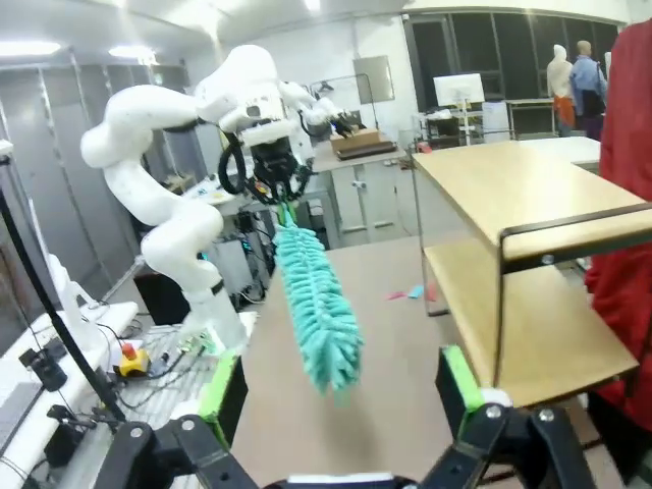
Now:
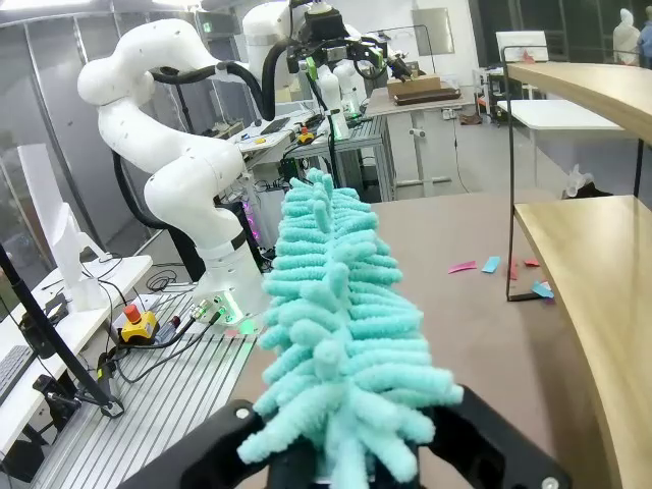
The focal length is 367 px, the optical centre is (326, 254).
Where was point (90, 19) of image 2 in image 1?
[52, 71]
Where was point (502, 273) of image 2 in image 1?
[424, 297]
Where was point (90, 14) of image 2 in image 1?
[53, 66]
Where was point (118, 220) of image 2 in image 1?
[80, 270]
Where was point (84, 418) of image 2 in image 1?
[92, 442]
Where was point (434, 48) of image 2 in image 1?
[375, 96]
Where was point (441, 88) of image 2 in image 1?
[380, 141]
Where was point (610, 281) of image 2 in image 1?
[483, 292]
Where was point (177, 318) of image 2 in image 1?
[166, 354]
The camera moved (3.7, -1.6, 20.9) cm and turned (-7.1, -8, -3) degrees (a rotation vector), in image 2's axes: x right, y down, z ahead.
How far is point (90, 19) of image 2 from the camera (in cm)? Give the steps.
In image 1: (52, 71)
Lens distortion: too large to triangulate
Estimated depth ≈ 237.2 cm
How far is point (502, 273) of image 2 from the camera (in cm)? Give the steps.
In image 1: (424, 297)
Lens distortion: too large to triangulate
Estimated depth ≈ 56.6 cm
